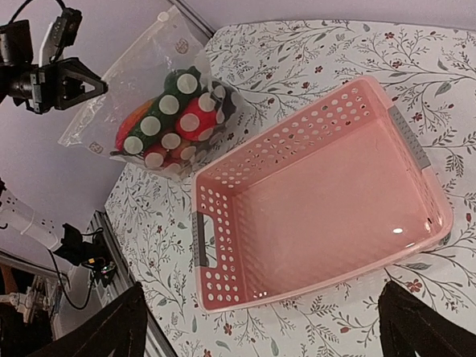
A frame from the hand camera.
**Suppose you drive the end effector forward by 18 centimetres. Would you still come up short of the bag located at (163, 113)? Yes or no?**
Yes.

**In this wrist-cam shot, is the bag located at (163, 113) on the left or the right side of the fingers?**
Should be left.

